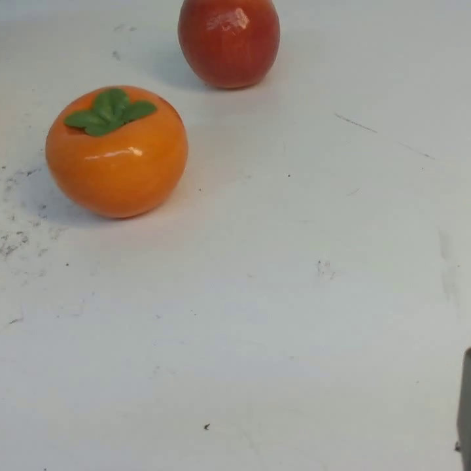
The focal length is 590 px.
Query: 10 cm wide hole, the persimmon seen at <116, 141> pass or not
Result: Yes
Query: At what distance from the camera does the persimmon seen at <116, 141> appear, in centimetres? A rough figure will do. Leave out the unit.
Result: 33
